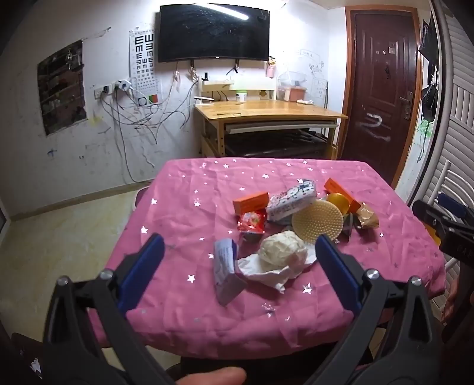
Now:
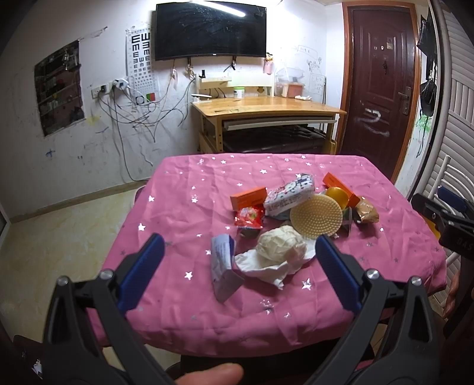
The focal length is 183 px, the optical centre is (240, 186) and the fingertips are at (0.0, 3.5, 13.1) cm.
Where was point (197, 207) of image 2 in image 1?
[200, 211]
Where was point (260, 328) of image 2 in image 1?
[262, 330]
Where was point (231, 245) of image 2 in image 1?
[234, 249]
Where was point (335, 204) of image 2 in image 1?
[336, 210]
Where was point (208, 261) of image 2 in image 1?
[211, 265]
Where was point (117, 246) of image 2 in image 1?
[119, 248]
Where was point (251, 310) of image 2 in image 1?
[253, 313]
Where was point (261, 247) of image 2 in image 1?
[263, 252]
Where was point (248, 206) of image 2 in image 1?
[251, 211]
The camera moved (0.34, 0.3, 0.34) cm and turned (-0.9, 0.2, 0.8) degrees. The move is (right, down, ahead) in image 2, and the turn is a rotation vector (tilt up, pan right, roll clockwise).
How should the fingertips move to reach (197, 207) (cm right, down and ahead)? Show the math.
Match in image 1: (200, 211)
Lens distortion: small
With the camera's turn undone = (200, 211) rotated by (0.9, -0.2, -0.8) degrees = (200, 209)
Parallax in x = 200 − 197 = 3 px, too small to triangulate
Estimated depth ≈ 28.9 cm
Right of the camera = (x − centre x) × depth ÷ focal length = (197 − 240) × 28.9 ÷ 183 = -6.8 cm
Down from the camera = (y − centre y) × depth ÷ focal length = (207 − 186) × 28.9 ÷ 183 = 3.3 cm
Offset = (right, down, depth) − fingertips = (-6.8, 3.3, 28.9) − (0.0, 3.5, 13.1) = (-6.8, -0.2, 15.8) cm
Between the fingers? no
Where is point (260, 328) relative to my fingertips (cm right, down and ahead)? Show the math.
Match in image 1: (262, 330)
Lens distortion: too large to triangulate
Estimated depth ≈ 13.8 cm
Right of the camera ≈ 2.0 cm
Down from the camera ≈ 13.8 cm
Offset = (right, down, depth) − fingertips = (2.0, 13.8, 13.8) − (0.0, 3.5, 13.1) = (2.0, 10.3, 0.7) cm
Between the fingers? no
